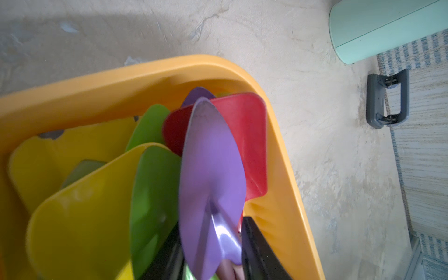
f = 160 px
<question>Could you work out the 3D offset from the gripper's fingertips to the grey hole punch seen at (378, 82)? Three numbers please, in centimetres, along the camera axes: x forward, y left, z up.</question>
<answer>(23.3, -34.1, 15.6)</answer>
